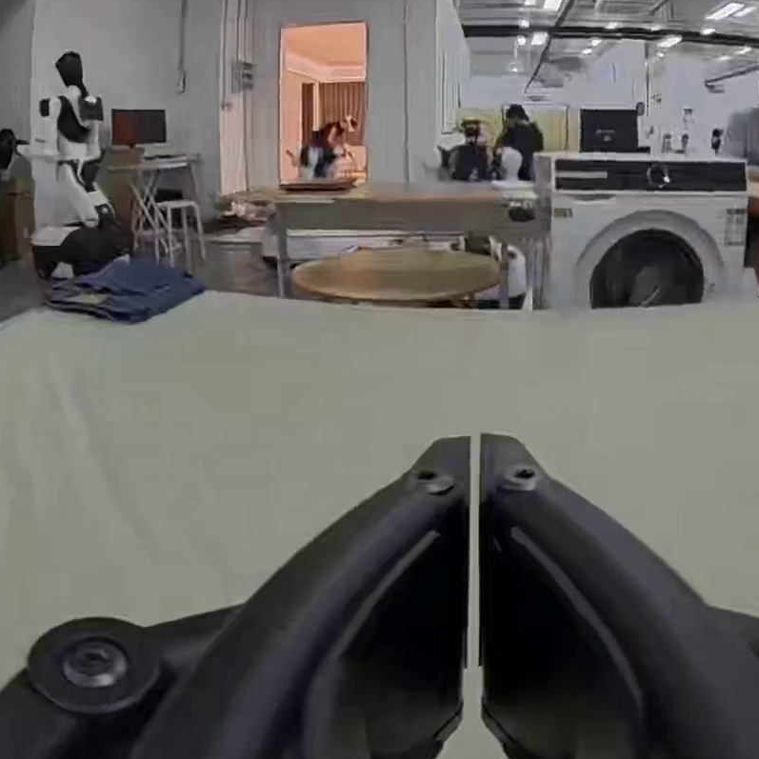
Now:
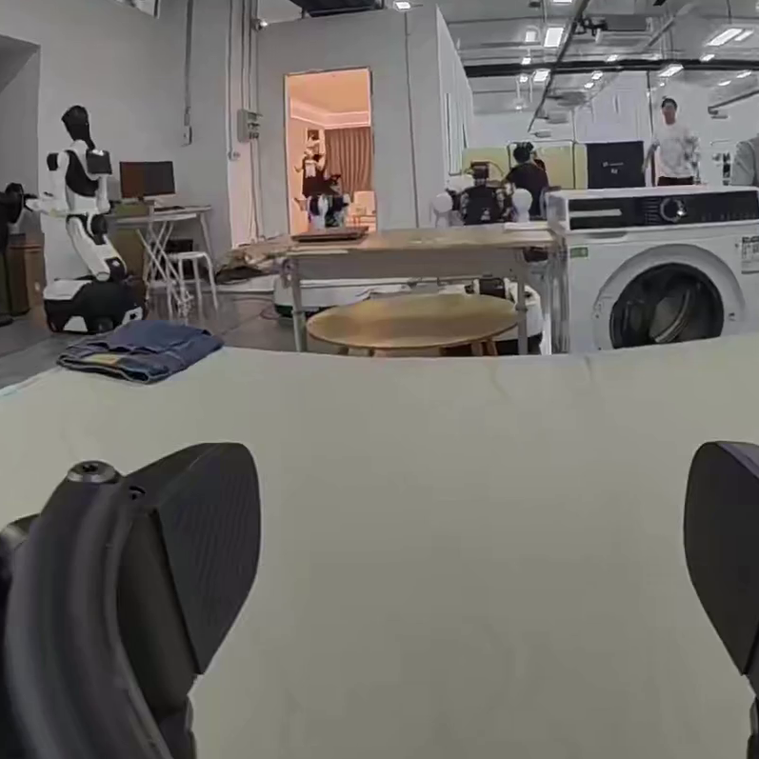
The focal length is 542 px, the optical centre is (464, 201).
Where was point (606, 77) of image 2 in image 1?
[604, 44]
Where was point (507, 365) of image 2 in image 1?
[484, 319]
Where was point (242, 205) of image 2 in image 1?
[233, 154]
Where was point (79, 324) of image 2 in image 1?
[67, 270]
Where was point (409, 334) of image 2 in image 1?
[392, 287]
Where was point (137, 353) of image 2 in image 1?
[121, 294]
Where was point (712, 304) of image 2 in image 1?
[694, 273]
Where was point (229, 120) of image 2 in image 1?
[223, 70]
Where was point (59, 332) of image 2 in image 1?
[47, 278]
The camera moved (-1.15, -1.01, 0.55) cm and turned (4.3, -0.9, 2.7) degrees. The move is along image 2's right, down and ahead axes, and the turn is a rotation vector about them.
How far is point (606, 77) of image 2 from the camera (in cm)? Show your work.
In image 1: (604, 44)
Lens distortion: too large to triangulate
Estimated depth ≈ 803.0 cm
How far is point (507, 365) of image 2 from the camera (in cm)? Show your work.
In image 1: (484, 319)
Lens distortion: small
Corrected for the turn = (484, 319) rotated by (-4.3, 0.9, -2.7) degrees = (500, 361)
Parallax in x = 500 - 507 = -7 px, too small to triangulate
Estimated depth ≈ 92.6 cm
